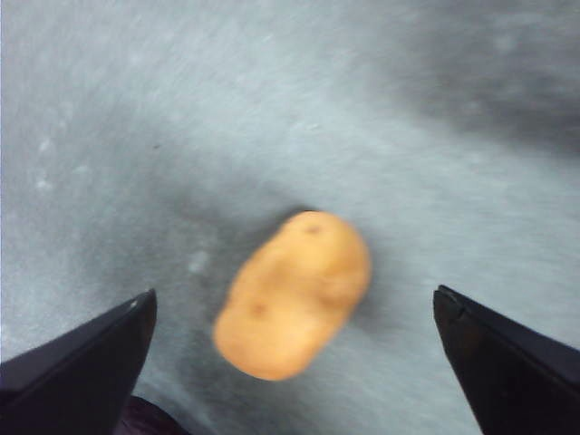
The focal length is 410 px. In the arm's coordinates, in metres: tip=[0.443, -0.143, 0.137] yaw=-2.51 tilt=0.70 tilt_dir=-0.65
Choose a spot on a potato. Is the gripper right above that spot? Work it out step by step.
Potato: at (303, 283)
Where the gripper would land: (335, 318)
Gap right in the picture ≈ -0.014 m
Gap up in the picture ≈ 0.016 m
Picture right, in the arm's axes = (cos(yaw), sin(yaw)) = (cos(-2.51), sin(-2.51)) = (-0.807, -0.590)
Picture up, in the arm's axes = (-sin(yaw), cos(yaw)) = (0.590, -0.807)
Move = gap right × picture right + gap up × picture up = -0.014 × (-0.807, -0.590) + 0.016 × (0.590, -0.807) = (0.021, -0.005) m
New position = tip + move = (0.443, -0.143) + (0.021, -0.005) = (0.464, -0.148) m
Length of the move = √(0.021² + (-0.005)²) = 0.022 m
Lined up (within 0.02 m)? 0.022 ≥ 0.02, so no
